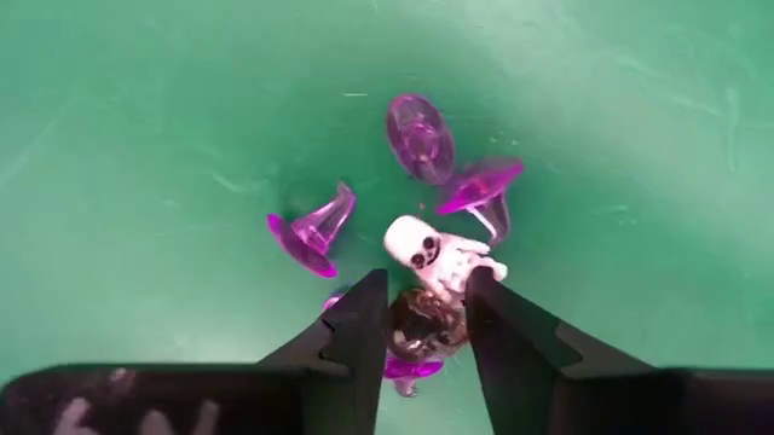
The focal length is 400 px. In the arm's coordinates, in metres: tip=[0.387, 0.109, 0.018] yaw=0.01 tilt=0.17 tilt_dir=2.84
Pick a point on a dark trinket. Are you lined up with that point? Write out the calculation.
Dark trinket: at (422, 325)
Going straight down, the gripper lands at: (429, 286)
Gap right in the picture ≈ -0.001 m
Gap up in the picture ≈ -0.005 m
Picture right, in the arm's axes = (cos(yaw), sin(yaw)) = (cos(0.01), sin(0.01)) = (1.000, 0.010)
Picture up, in the arm's axes = (-sin(yaw), cos(yaw)) = (-0.010, 1.000)
Move = gap right × picture right + gap up × picture up = -0.001 × (1.000, 0.010) + (-0.005) × (-0.010, 1.000) = (-0.001, -0.005) m
Target = tip + move = (0.387, 0.109) + (-0.001, -0.005) = (0.386, 0.104) m
Length of the move = √((-0.001)² + (-0.005)²) = 0.005 m
Lined up (within 0.02 m)? 0.005 < 0.02, so yes
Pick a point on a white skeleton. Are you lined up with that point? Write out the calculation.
White skeleton: at (432, 251)
Going straight down, the gripper lands at: (429, 286)
Gap right in the picture ≈ 0.000 m
Gap up in the picture ≈ 0.014 m
Picture right, in the arm's axes = (cos(yaw), sin(yaw)) = (cos(0.01), sin(0.01)) = (1.000, 0.010)
Picture up, in the arm's axes = (-sin(yaw), cos(yaw)) = (-0.010, 1.000)
Move = gap right × picture right + gap up × picture up = 0.000 × (1.000, 0.010) + 0.014 × (-0.010, 1.000) = (0.000, 0.014) m
Target = tip + move = (0.387, 0.109) + (0.000, 0.014) = (0.387, 0.123) m
Length of the move = √(0.000² + 0.014²) = 0.014 m
Lined up (within 0.02 m)? 0.014 < 0.02, so yes
